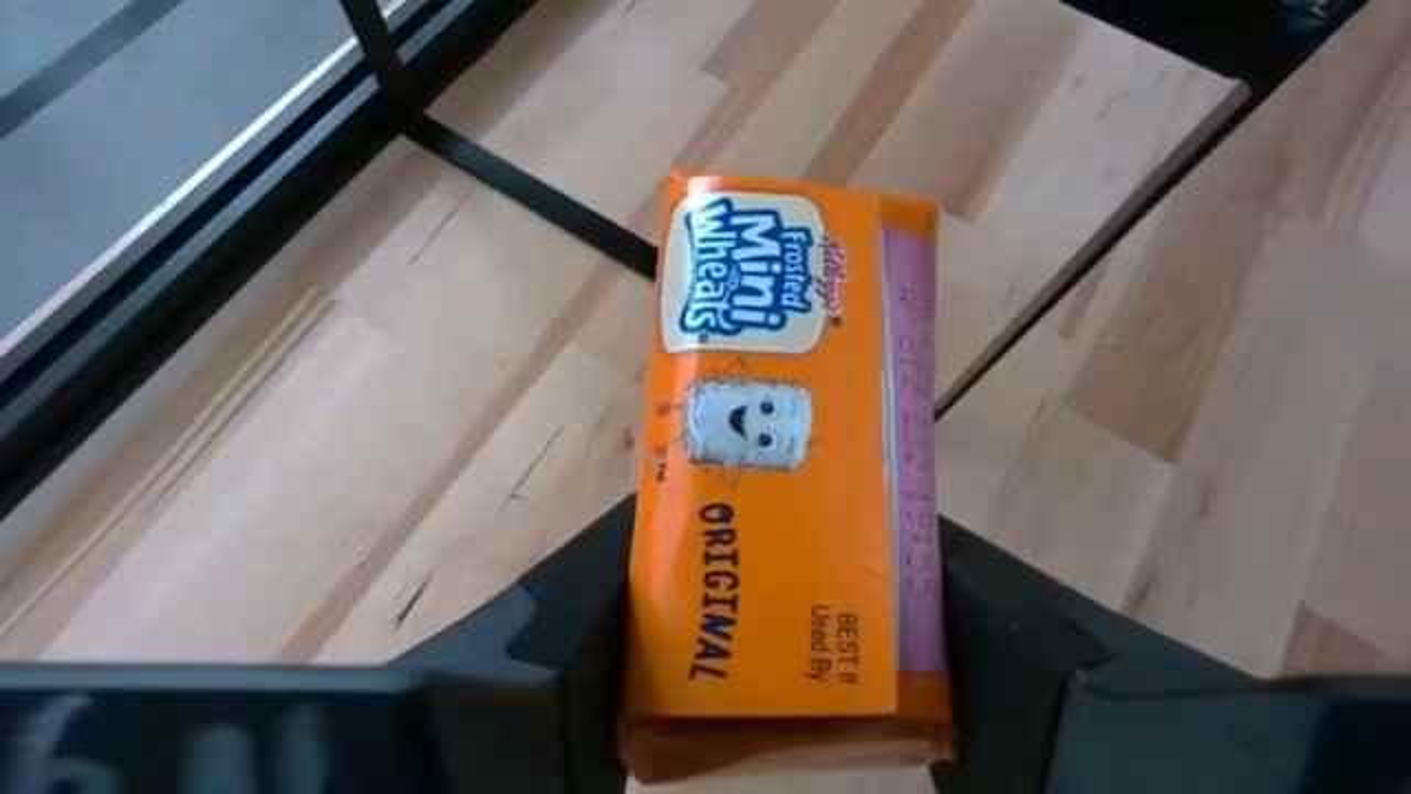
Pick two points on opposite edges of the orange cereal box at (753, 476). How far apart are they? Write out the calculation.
Actual span: about 3.3 cm
Opposite edges: (640, 476), (931, 476)
Span in the image = 931 - 640 = 291 px
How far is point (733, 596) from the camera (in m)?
0.073
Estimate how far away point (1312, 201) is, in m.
0.257
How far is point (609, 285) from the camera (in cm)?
23.0
